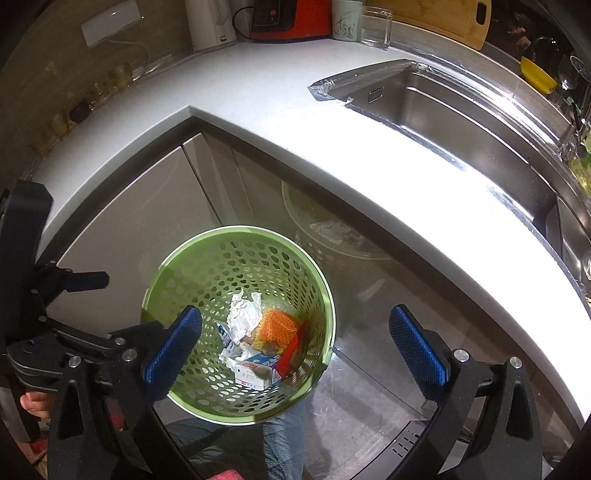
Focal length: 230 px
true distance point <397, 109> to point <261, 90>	0.37 m
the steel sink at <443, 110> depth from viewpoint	0.38 m
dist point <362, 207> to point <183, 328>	0.13 m
